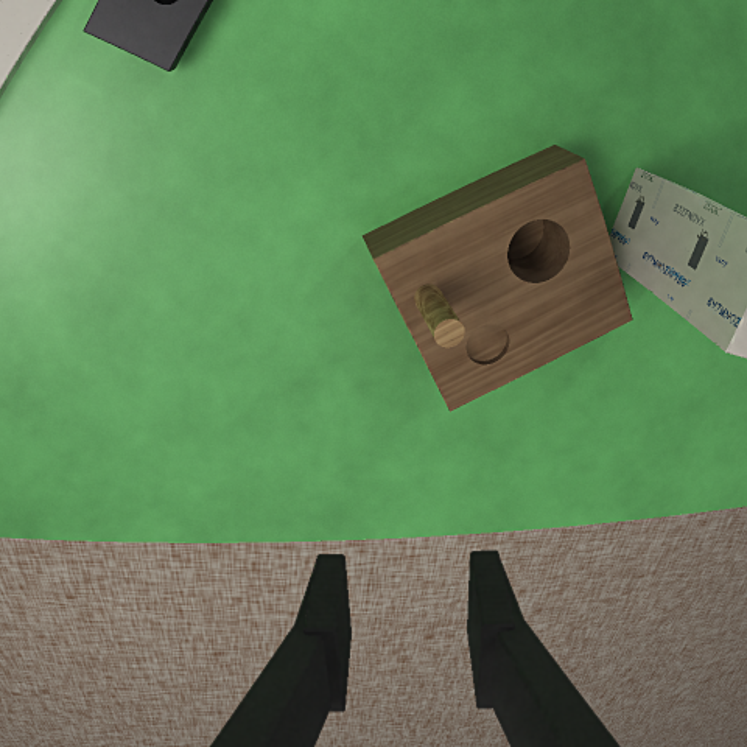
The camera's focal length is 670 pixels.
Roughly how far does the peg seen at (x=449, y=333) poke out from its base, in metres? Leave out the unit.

0.037

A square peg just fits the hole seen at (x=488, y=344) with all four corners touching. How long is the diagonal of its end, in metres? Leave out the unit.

0.021

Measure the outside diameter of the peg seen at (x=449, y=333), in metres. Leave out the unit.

0.012

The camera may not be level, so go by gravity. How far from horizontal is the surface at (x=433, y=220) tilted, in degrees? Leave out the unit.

89

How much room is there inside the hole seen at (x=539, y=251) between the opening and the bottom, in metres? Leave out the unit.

0.032

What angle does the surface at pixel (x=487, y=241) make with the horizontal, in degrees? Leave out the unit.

0

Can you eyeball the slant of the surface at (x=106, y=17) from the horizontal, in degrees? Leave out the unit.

0

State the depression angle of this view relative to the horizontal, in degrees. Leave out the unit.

59

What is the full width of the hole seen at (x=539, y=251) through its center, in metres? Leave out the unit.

0.031

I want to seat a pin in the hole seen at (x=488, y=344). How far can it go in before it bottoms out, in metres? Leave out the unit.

0.004

